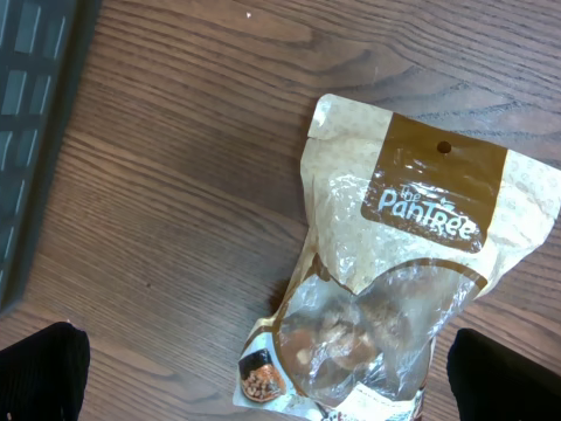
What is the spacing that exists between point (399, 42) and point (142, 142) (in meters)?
0.189

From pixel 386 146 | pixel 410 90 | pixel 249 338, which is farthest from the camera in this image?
pixel 249 338

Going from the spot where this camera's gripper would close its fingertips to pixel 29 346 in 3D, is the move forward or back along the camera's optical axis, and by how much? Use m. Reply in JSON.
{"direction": "back", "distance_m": 0.020}

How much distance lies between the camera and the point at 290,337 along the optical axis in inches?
10.19

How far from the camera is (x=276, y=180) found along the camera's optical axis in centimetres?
26.8

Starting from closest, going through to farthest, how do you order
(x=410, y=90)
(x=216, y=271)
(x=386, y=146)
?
(x=386, y=146)
(x=410, y=90)
(x=216, y=271)

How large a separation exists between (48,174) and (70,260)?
0.072 m

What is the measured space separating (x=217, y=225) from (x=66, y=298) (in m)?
0.157

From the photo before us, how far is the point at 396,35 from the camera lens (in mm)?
238

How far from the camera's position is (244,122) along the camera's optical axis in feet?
0.865

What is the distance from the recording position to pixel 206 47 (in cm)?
25.8

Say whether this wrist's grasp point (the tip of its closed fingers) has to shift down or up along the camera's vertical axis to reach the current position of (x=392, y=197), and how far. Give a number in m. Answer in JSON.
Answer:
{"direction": "up", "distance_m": 0.042}

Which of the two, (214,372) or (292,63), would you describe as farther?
(214,372)

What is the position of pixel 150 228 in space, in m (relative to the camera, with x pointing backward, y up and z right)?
(-0.291, -0.014, -0.101)

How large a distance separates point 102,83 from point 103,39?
0.031m

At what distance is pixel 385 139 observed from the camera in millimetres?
217

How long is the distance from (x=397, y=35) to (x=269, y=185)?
0.412 ft

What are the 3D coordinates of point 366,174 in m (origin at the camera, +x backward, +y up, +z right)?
(-0.220, 0.020, 0.049)

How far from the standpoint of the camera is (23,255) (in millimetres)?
301

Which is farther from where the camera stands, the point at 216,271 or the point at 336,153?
the point at 216,271

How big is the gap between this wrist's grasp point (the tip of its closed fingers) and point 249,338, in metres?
0.181

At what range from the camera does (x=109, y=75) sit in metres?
0.272

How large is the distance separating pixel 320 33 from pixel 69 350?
0.227m

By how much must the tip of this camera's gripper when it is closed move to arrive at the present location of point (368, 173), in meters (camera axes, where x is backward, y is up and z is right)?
(-0.124, 0.055, 0.055)

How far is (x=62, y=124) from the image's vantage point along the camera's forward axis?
28.2 cm

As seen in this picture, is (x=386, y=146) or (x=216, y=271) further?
(x=216, y=271)

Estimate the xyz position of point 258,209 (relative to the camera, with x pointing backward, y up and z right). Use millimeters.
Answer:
(-274, 0, -16)
